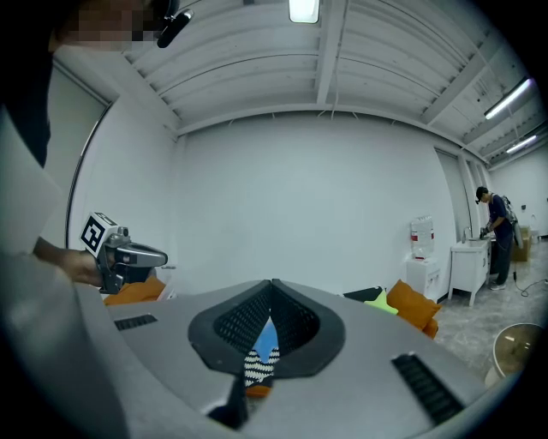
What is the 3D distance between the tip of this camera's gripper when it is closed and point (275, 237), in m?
1.17

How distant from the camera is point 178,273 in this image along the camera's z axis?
4.189ft

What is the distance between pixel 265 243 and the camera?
49.59 inches

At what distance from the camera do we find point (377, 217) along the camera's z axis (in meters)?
1.20

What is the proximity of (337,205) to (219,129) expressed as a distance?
1831mm

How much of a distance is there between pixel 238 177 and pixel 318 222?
38.82 inches

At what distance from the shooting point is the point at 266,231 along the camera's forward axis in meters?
1.28

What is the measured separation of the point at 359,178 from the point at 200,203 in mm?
1849

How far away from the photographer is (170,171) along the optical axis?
145.9 centimetres

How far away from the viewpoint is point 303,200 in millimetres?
1296

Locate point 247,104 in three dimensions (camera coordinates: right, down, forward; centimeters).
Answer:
(-34.6, -145.8, 133.0)

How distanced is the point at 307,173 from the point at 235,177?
0.81 metres

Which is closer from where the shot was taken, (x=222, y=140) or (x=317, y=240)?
(x=317, y=240)

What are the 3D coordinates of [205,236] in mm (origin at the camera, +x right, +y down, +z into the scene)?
(-752, 206, 1326)

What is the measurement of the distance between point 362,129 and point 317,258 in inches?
72.08

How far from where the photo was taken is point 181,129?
4.586ft

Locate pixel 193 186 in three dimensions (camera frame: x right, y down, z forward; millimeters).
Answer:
(-1005, -387, 1433)

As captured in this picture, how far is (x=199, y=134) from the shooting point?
156.8cm

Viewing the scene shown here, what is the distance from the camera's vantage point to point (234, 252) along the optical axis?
127.2 cm

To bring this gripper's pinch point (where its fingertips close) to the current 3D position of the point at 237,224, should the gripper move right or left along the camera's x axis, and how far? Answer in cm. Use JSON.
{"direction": "left", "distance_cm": 37.1}

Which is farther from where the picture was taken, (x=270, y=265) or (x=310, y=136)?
(x=310, y=136)

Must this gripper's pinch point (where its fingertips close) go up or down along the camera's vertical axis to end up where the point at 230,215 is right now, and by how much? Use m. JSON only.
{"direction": "up", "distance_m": 0.074}

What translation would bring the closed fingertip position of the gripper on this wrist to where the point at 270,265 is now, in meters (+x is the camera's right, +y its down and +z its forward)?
(-0.030, 0.415, 1.115)

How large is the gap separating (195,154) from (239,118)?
2.612 ft
